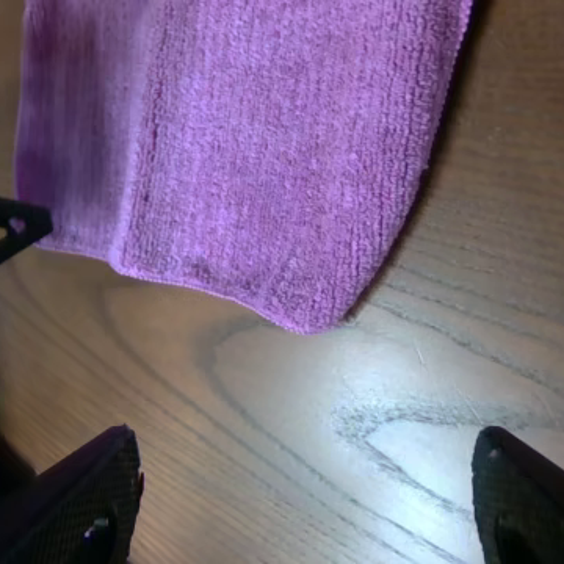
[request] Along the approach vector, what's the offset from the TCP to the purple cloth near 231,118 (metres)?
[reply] 0.19 m
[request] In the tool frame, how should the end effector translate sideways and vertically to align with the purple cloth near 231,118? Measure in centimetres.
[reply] left: 4 cm / up: 4 cm
